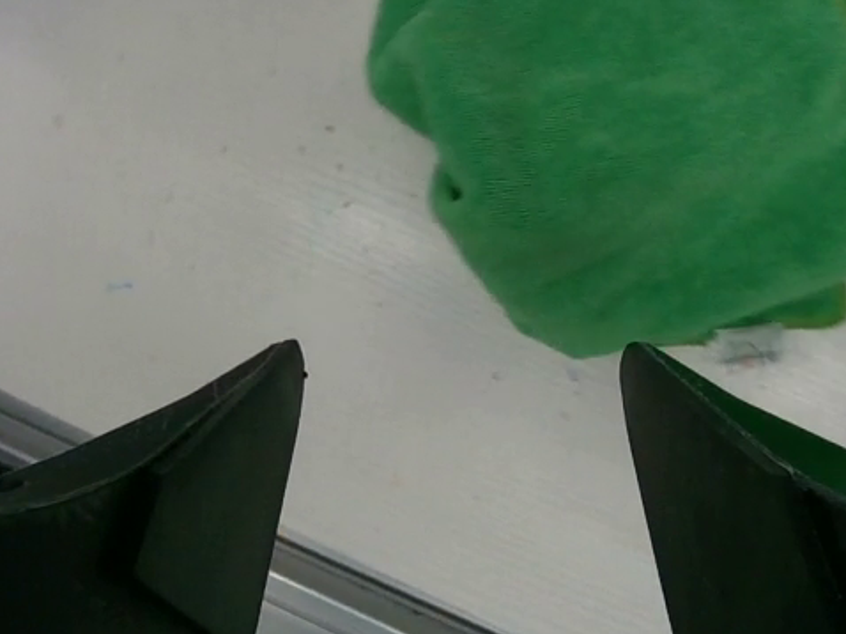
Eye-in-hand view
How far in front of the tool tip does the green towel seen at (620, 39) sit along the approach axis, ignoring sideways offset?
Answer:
13.1 centimeters
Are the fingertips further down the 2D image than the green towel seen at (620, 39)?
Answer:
yes
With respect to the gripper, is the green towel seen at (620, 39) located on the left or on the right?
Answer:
right
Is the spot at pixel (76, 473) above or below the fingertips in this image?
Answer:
below
